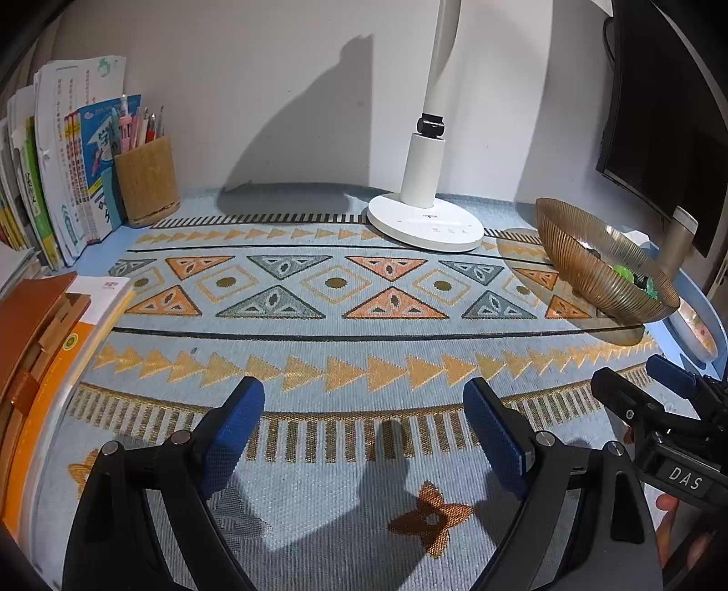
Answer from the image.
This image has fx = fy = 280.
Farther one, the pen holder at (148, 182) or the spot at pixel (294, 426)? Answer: pen holder at (148, 182)
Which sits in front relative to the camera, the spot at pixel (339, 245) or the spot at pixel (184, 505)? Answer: spot at pixel (184, 505)
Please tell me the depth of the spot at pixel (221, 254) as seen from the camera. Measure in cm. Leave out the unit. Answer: 26.3
